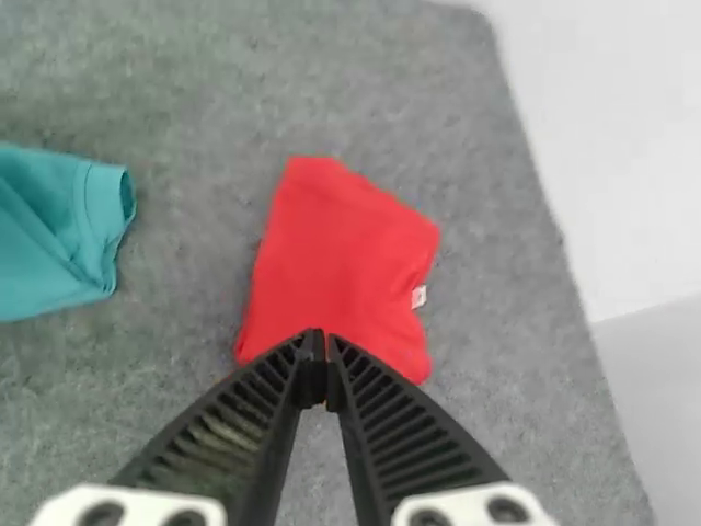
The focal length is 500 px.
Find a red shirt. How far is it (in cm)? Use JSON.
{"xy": [340, 263], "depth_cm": 35.4}
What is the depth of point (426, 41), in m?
0.536
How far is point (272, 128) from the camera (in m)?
0.413
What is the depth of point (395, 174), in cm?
45.5
